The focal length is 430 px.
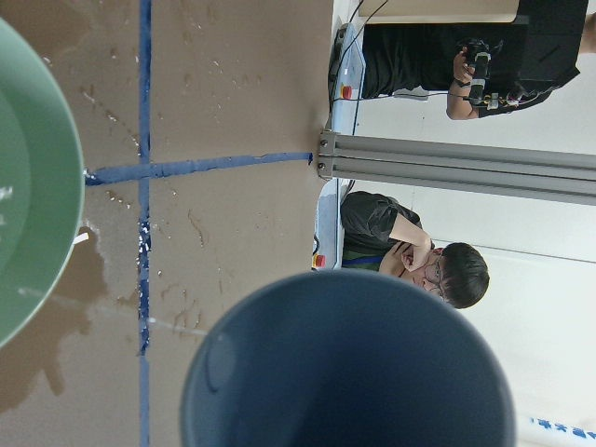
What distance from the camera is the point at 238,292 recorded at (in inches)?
17.29

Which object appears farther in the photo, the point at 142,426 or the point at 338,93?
the point at 338,93

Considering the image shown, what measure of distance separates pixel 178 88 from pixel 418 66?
1388mm

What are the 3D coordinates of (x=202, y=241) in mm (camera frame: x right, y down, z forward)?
(-80, 16, 357)

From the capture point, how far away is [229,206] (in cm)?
39.3

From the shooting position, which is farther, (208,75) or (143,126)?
(208,75)

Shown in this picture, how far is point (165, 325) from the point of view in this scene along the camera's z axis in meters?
0.324

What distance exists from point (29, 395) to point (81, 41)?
7.11 inches

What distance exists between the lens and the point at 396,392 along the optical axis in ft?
0.560

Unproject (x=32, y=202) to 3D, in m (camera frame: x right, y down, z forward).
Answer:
(-0.106, -0.008, 0.170)

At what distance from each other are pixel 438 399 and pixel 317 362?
48mm

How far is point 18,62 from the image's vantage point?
0.147 meters

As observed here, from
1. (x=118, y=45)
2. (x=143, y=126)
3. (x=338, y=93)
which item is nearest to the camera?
(x=118, y=45)

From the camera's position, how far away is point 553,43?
1.061 meters

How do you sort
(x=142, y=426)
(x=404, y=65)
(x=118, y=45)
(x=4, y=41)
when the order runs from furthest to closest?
(x=404, y=65), (x=142, y=426), (x=118, y=45), (x=4, y=41)

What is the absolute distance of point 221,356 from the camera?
6.30 inches

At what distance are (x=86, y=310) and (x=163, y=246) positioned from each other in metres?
0.075

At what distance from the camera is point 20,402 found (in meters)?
0.212

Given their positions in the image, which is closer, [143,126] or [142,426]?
[143,126]

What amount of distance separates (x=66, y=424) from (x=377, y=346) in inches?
7.41

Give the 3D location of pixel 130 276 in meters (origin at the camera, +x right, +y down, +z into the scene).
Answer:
(-0.109, 0.035, 0.278)

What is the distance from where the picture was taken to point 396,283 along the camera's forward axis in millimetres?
171

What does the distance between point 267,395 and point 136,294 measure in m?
0.150
